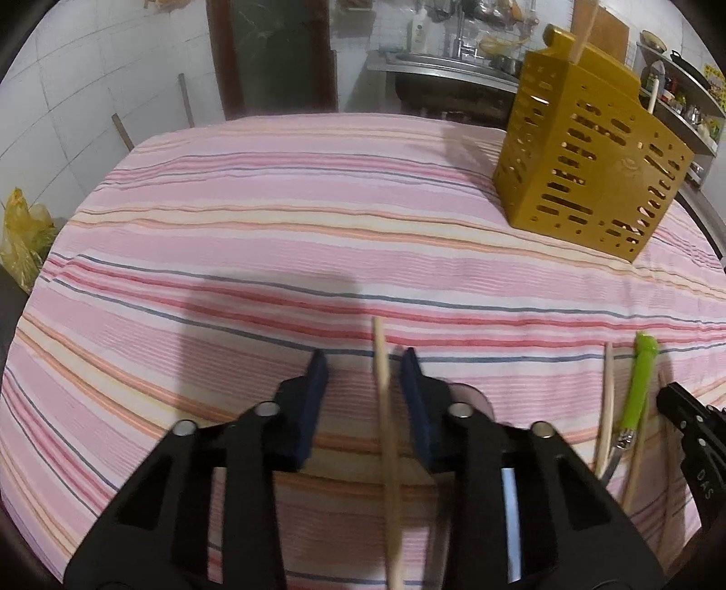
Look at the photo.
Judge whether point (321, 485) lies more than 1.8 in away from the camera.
Yes.
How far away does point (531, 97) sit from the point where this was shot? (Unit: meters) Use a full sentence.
Measured from the camera, point (531, 97) is 0.136 m away.
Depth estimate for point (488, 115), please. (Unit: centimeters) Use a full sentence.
Point (488, 115) lies at roughly 79.3 cm from the camera.
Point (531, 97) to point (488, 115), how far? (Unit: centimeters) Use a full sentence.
Taking depth into account, point (531, 97) and point (488, 115) are 88.1 cm apart.
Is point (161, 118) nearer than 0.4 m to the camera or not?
No.
